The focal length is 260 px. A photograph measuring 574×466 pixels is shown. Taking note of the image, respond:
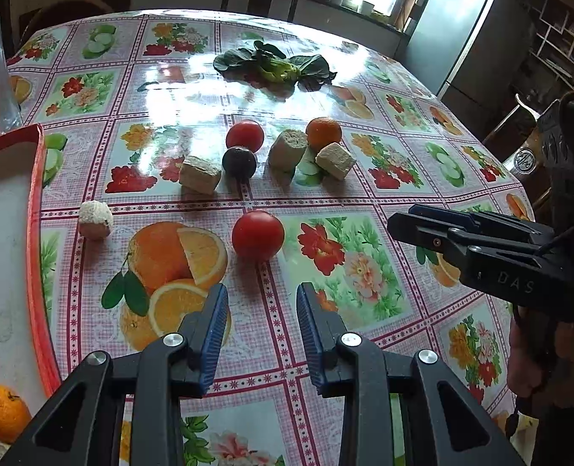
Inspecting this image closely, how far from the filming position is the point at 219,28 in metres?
0.32

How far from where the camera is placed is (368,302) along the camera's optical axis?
17.8 cm

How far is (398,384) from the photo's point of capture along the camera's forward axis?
0.224 ft

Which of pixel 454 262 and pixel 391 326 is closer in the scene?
pixel 454 262

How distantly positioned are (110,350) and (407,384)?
0.467ft

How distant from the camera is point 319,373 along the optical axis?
0.236ft

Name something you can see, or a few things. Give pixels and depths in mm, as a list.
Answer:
- dark plum [238, 161]: 191 mm
- red-rimmed white tray [37, 215]: 120 mm
- orange [322, 133]: 236 mm

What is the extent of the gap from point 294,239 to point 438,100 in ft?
1.84

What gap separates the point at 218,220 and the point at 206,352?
11.5 centimetres

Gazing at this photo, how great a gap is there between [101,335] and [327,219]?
18.2 centimetres

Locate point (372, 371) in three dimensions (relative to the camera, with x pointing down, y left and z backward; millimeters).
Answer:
(41, -26, -66)

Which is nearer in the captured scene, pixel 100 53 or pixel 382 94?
pixel 100 53

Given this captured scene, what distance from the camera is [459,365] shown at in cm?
17.0

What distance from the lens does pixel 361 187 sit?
24.7 centimetres

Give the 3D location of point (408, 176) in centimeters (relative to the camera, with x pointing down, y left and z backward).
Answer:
(-6.6, -14.8, -28.8)

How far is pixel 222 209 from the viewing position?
0.18m

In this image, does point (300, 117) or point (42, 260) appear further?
point (300, 117)

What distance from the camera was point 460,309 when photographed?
8.04 inches
